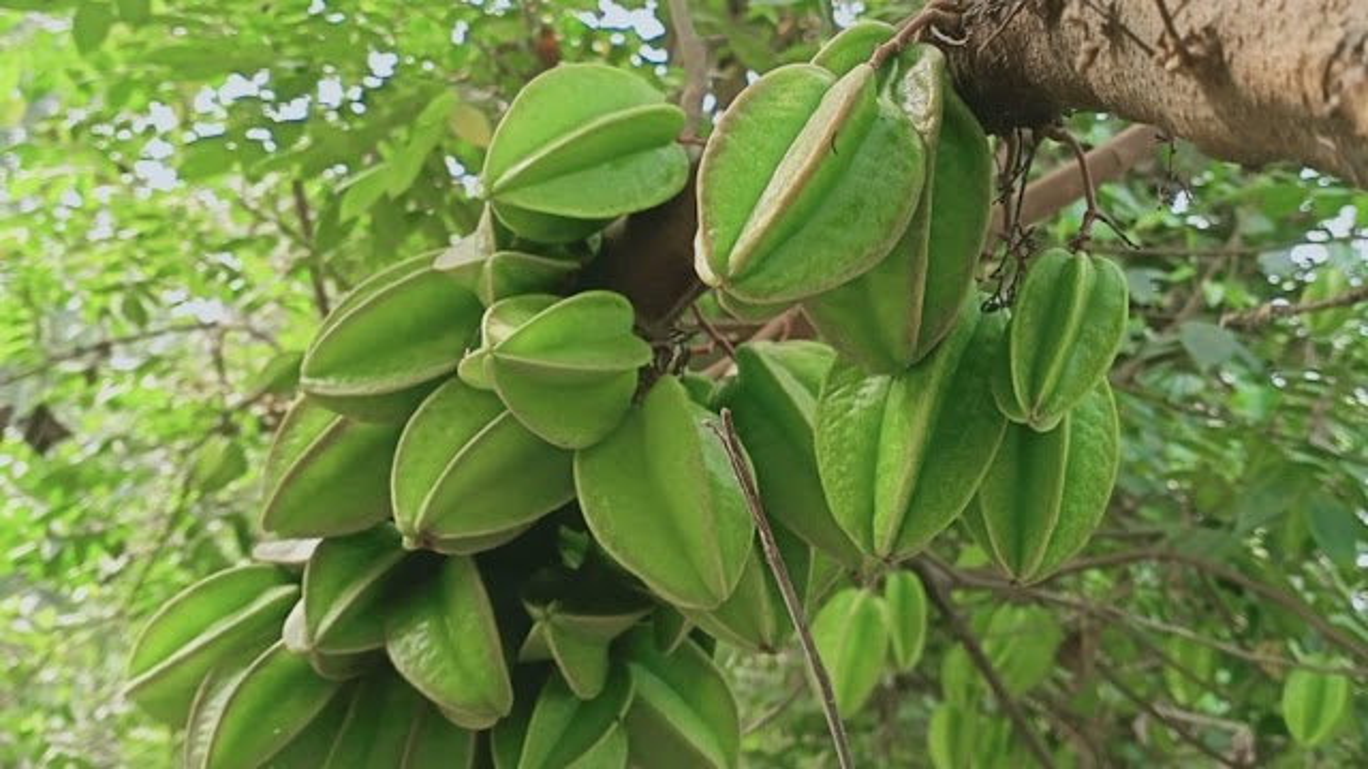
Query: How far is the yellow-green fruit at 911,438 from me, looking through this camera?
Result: 0.870 metres
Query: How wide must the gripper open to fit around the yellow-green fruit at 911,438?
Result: 0.069 metres
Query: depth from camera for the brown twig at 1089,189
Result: 0.881 metres
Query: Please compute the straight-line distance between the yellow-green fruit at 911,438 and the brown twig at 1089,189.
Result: 0.117 metres
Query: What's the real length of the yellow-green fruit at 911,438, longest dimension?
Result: 0.099 metres
